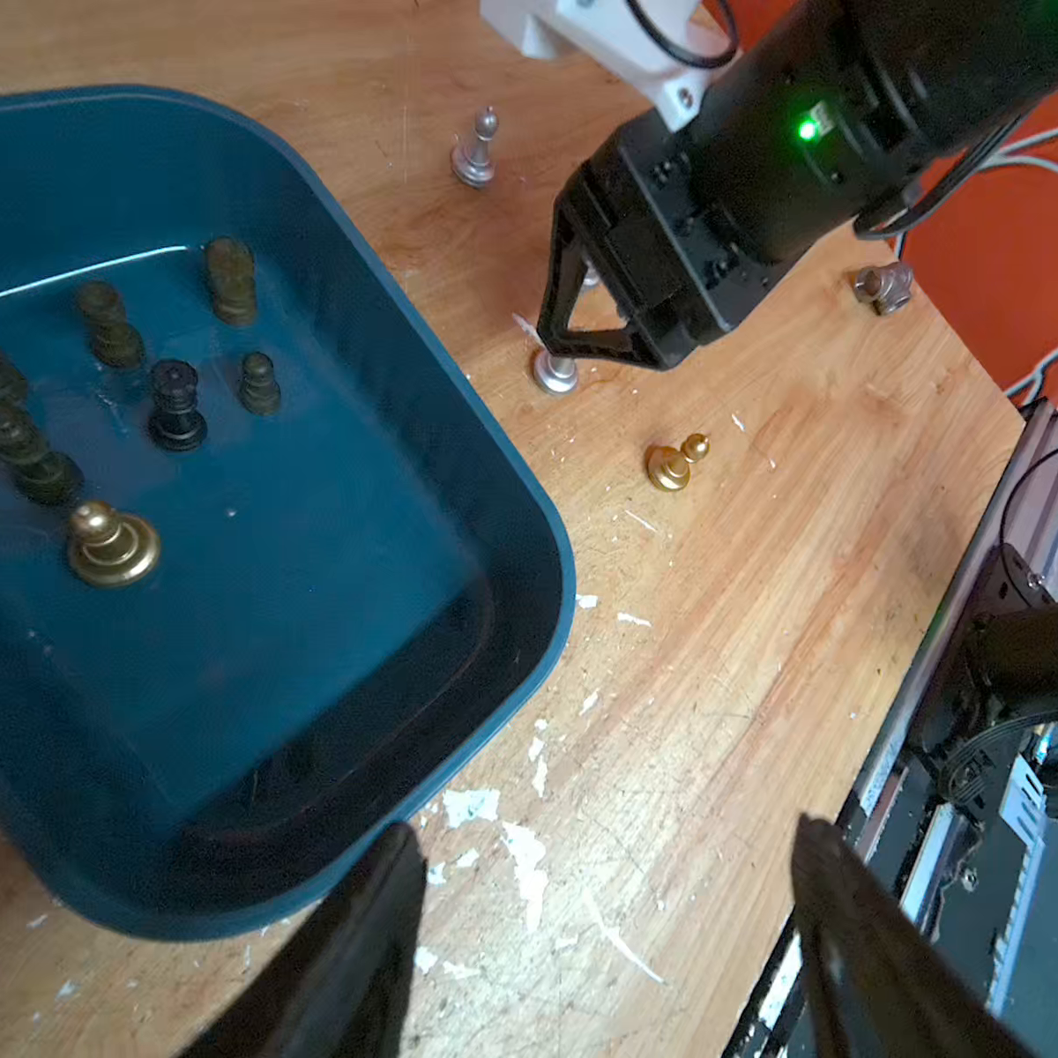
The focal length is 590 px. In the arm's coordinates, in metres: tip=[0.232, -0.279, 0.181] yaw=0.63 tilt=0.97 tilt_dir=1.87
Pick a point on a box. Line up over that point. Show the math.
Box: at (503, 596)
Where the gripper would land: (418, 820)
Offset right in the image ≈ 0.024 m
Offset up in the image ≈ 0.083 m
Image right, in the arm's axes = (cos(yaw), sin(yaw)) = (cos(0.63), sin(0.63)) = (0.808, 0.589)
Image up, in the arm's axes = (-sin(yaw), cos(yaw)) = (-0.589, 0.808)
Move = offset right × image right + offset up × image up = 0.024 × (0.808, 0.589) + 0.083 × (-0.589, 0.808) = (-0.029, 0.081) m
New position = tip + move = (0.232, -0.279) + (-0.029, 0.081) = (0.203, -0.198) m
Distance to move = √((-0.029)² + 0.081²) = 0.086 m
Lined up already (within 0.02 m)? 0.086 ≥ 0.02, so no
